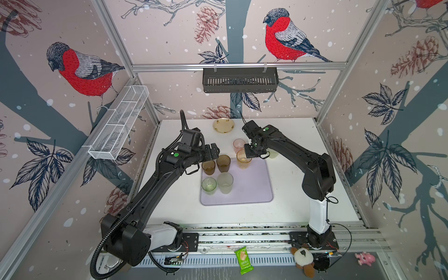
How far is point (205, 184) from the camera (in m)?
0.90
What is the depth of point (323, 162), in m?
0.52
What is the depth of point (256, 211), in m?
0.84
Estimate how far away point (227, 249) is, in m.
0.73
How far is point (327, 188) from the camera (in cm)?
54.6
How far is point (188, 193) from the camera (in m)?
0.89
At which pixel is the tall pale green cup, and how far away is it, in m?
(225, 183), 0.907 m
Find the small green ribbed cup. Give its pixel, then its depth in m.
(209, 184), 0.905 m
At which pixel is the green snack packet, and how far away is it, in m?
(242, 256), 0.700 m
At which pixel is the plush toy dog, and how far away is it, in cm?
(303, 257), 68.1 cm
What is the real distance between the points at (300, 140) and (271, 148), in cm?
57.9
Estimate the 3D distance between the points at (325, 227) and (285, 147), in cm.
33.3
